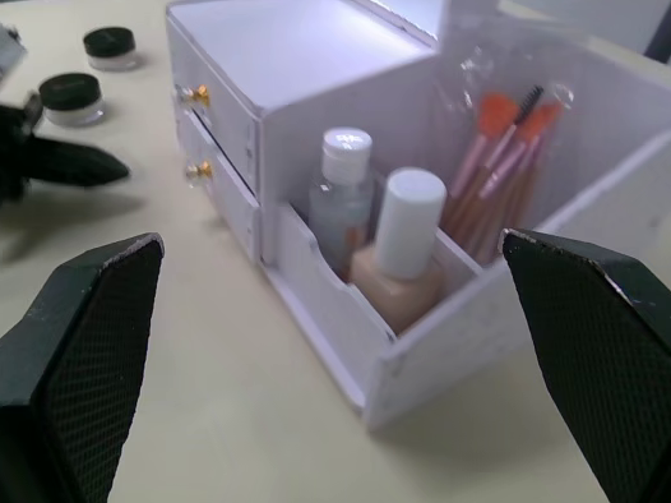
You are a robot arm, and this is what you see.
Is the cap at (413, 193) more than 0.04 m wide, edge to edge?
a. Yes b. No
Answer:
b
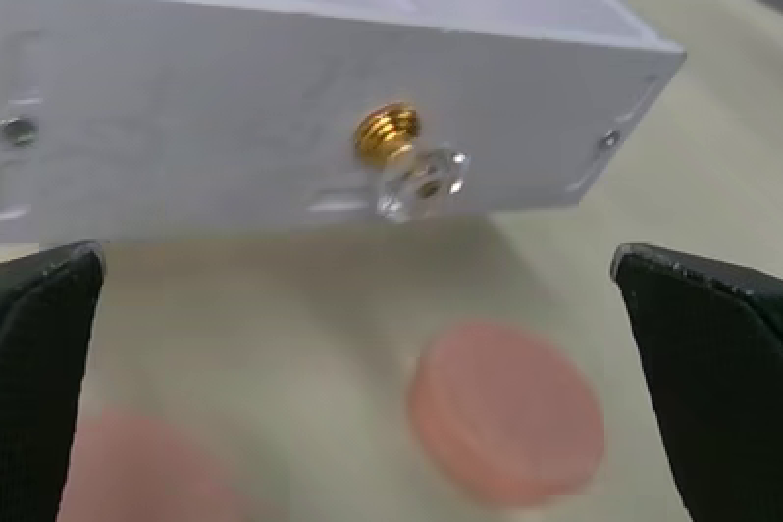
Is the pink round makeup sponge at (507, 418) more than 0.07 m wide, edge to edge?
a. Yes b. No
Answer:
b
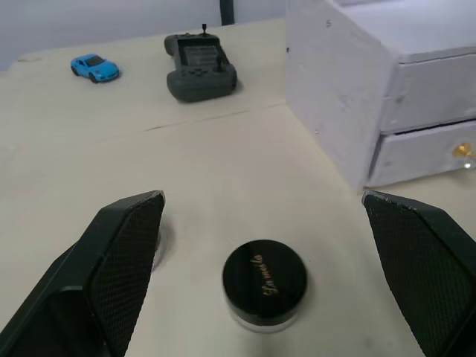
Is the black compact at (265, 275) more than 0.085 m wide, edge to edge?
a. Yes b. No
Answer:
b
